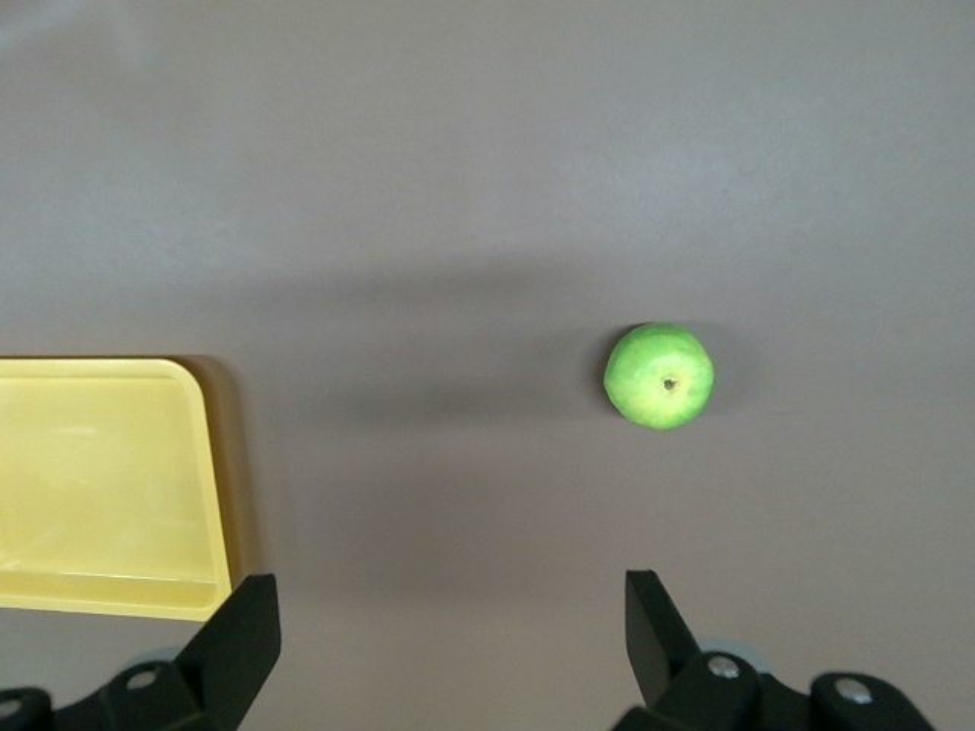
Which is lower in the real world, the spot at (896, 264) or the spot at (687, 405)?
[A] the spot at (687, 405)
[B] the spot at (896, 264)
B
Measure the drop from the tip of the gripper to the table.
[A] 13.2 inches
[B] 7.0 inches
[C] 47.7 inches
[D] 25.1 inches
A
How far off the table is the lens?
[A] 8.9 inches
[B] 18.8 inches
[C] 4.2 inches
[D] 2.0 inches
B
